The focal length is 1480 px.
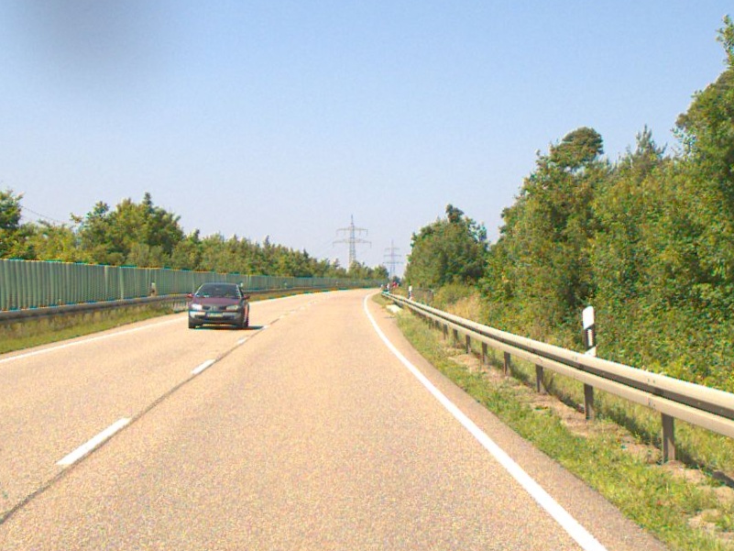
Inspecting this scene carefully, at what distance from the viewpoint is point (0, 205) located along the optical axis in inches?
2375

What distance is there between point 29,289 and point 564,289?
14.9 meters

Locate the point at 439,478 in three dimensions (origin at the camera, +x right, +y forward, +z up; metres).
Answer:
(0.56, 11.48, -1.49)

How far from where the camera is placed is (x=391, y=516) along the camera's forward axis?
9.73 metres

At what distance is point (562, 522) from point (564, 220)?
3887cm

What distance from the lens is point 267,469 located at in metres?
11.9

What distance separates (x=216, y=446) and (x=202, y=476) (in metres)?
1.97

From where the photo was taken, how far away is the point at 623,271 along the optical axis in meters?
31.0

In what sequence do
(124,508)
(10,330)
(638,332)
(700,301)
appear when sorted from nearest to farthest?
(124,508) → (700,301) → (638,332) → (10,330)

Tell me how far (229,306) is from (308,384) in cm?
2623

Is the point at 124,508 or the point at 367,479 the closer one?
the point at 124,508

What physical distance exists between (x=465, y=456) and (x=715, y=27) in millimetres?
11167

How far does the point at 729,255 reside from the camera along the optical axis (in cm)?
2097

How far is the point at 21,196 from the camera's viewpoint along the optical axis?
201ft

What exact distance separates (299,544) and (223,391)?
11.3 m

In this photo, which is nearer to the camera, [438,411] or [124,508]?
[124,508]

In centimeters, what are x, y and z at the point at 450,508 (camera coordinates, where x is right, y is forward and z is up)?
(57, 1006, -151)

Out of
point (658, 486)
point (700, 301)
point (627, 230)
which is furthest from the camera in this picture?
point (627, 230)

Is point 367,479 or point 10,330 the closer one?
point 367,479

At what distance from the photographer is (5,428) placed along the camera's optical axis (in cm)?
1487

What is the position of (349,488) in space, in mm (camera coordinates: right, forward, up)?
(-128, 10839, -1487)

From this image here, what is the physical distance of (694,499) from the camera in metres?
10.6

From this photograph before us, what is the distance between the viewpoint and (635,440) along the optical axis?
48.0ft
